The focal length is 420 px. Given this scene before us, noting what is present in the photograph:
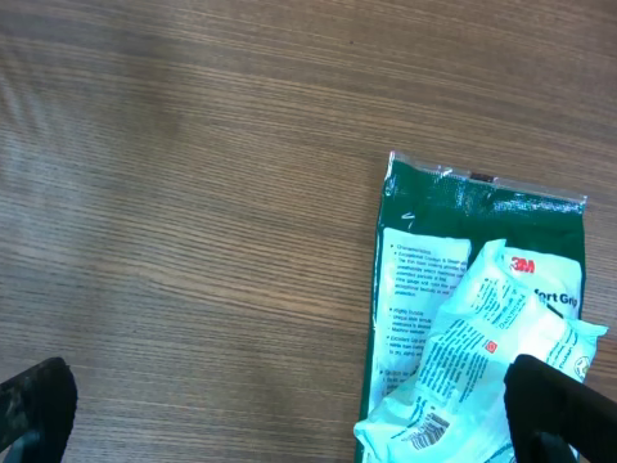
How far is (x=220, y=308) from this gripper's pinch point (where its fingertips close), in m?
0.139

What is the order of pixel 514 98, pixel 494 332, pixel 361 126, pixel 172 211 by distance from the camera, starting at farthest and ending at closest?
pixel 514 98 > pixel 361 126 > pixel 172 211 > pixel 494 332

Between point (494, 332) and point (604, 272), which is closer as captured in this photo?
point (494, 332)

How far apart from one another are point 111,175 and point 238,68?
98 mm

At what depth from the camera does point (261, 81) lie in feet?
0.827

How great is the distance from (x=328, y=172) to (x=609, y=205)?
0.191m

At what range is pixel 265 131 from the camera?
247 mm

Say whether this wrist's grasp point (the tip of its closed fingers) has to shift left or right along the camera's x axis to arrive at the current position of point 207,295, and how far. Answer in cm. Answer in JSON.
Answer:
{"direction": "left", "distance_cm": 5.1}

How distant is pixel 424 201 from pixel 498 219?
0.159 ft

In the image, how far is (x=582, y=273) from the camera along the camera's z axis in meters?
0.264

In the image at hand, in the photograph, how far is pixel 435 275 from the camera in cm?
23.6

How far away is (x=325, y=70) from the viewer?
0.261m

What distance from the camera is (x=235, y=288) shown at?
0.230m

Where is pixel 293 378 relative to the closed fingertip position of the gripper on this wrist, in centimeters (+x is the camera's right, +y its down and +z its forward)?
(-0.4, 4.7, 13.3)

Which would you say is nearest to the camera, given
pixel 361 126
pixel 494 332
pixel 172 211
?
pixel 494 332

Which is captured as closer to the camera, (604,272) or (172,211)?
(172,211)

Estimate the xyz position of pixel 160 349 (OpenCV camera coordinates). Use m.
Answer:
(-0.079, 0.063, 0.218)

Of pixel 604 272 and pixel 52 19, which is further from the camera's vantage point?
pixel 604 272

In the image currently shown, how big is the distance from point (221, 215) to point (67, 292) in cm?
9.1

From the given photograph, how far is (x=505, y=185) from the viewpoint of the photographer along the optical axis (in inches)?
10.51

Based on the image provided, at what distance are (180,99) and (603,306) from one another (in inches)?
11.46

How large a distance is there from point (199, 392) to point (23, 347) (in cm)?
9.3

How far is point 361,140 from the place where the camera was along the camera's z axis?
0.844 ft

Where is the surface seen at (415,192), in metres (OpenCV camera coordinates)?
(0.064, -0.023, 0.251)

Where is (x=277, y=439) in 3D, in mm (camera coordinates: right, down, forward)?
(-17, 111, 222)

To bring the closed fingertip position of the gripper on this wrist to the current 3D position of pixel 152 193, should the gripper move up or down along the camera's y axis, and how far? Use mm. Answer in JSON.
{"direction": "up", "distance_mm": 55}

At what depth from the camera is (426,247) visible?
0.241 metres
